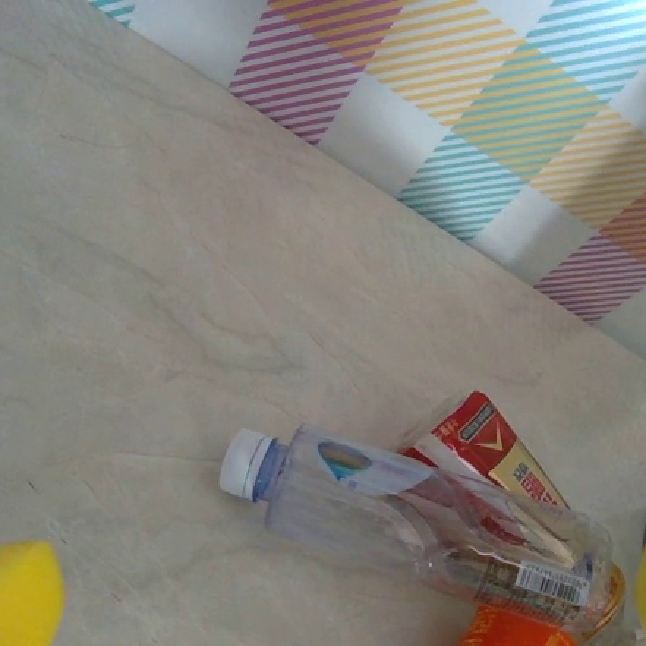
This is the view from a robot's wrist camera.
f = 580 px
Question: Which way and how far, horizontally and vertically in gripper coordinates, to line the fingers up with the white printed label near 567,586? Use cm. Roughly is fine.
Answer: right 9 centimeters; down 12 centimeters

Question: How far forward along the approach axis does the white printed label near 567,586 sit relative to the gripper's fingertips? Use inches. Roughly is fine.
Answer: about 4 inches

